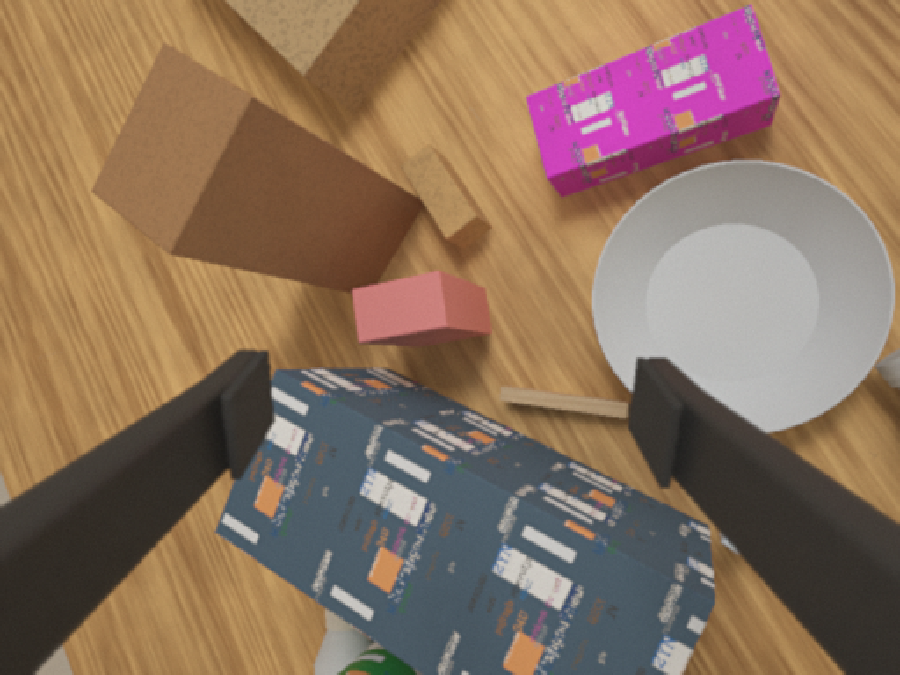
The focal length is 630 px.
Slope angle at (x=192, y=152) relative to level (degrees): 0 degrees
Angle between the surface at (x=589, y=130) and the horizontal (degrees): 0 degrees
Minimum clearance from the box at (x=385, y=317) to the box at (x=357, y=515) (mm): 24 mm
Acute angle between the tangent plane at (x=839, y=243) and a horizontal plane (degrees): 52 degrees
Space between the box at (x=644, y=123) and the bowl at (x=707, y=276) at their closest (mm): 23 mm
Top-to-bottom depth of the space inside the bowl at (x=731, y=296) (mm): 36 mm
